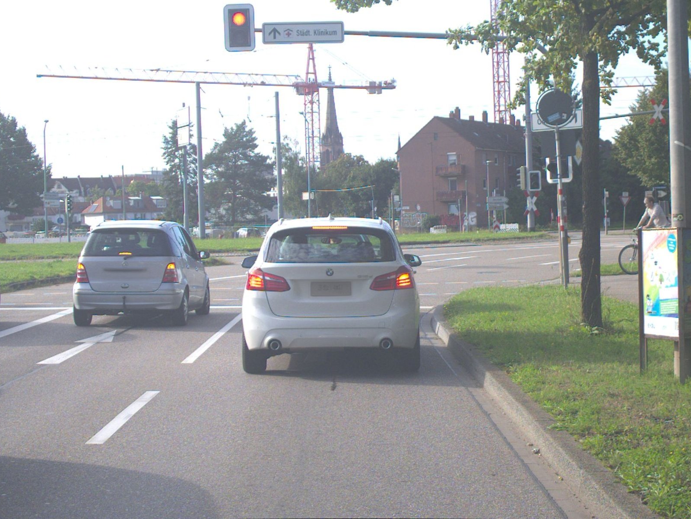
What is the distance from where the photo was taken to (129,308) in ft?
70.2

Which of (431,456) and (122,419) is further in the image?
(122,419)

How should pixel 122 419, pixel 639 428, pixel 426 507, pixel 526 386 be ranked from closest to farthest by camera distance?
pixel 426 507 → pixel 639 428 → pixel 122 419 → pixel 526 386

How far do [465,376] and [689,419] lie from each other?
4962mm

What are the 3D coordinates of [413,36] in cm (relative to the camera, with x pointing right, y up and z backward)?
(145, 478, -3193)

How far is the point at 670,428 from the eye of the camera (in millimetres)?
9534

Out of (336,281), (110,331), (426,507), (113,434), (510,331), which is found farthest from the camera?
(110,331)

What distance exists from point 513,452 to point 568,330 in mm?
6845

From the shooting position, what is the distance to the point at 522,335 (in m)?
16.7

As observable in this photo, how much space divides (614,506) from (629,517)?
34 centimetres

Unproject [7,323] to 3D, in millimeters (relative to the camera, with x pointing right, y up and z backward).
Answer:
(-5113, -957, -22410)

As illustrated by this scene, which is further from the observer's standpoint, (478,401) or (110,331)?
(110,331)

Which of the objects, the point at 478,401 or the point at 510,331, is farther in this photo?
the point at 510,331

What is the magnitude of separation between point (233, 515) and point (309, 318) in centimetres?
657

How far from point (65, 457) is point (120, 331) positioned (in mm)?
10806

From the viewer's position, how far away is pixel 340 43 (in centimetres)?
3190

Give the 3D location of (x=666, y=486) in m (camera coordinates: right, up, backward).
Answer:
(1.63, -1.14, -7.51)

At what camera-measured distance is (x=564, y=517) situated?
7723 mm

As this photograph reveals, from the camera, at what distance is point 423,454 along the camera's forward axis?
32.2 feet

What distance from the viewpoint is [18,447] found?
33.1 feet

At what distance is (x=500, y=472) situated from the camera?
9120 mm

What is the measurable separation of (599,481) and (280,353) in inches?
279

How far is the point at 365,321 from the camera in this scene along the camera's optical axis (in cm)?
1421
